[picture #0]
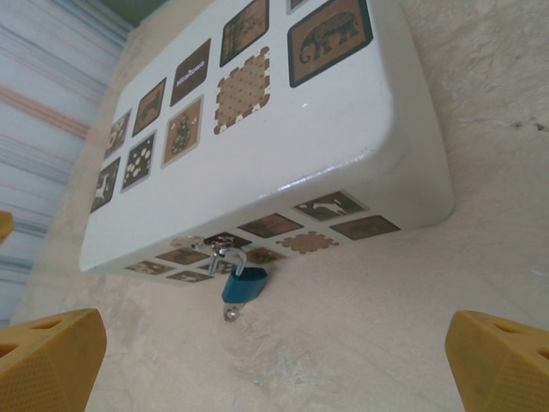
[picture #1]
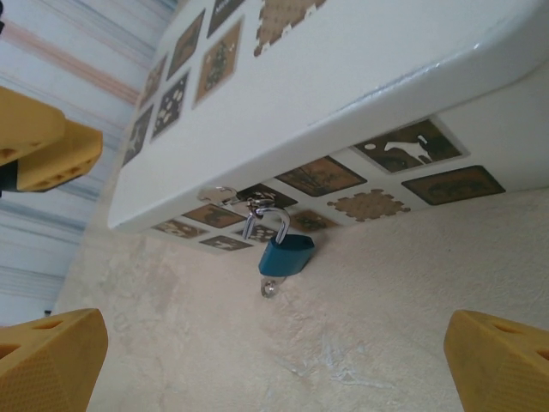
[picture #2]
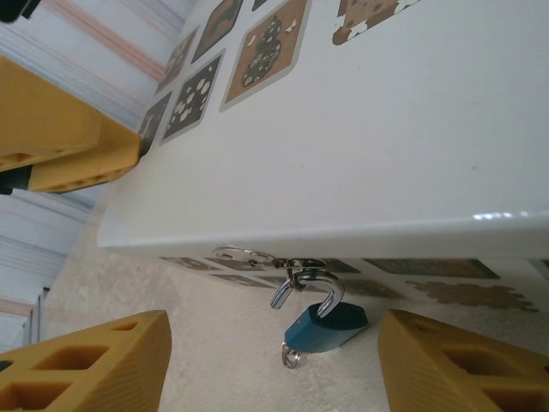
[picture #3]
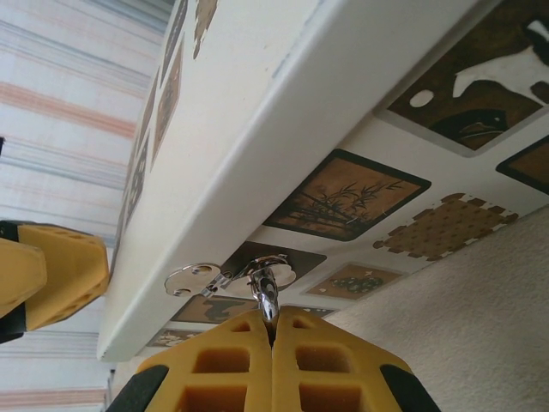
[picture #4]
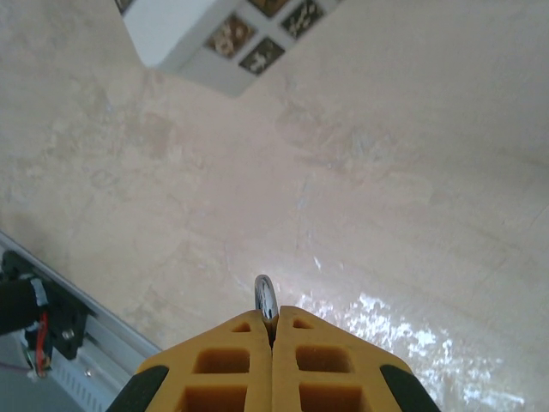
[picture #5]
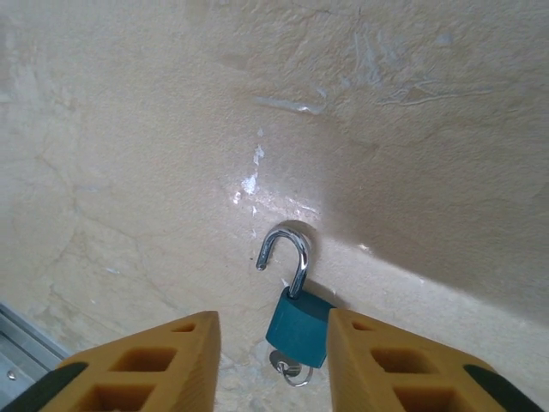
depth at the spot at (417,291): 0.110 meters
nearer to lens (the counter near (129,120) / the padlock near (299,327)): The padlock
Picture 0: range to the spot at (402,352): 0.162 meters
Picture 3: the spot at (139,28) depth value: 0.677 meters
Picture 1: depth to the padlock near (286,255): 0.178 meters
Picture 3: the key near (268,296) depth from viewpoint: 0.089 meters
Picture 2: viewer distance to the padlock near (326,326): 0.123 meters
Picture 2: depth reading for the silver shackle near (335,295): 0.115 meters
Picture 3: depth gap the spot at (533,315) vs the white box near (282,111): 0.031 meters
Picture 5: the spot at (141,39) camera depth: 0.129 meters
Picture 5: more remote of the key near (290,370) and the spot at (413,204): The key near (290,370)
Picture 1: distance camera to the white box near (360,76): 0.087 meters
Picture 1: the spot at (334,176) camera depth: 0.130 meters
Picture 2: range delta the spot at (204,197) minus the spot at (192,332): -0.124 meters
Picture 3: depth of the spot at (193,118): 0.089 meters
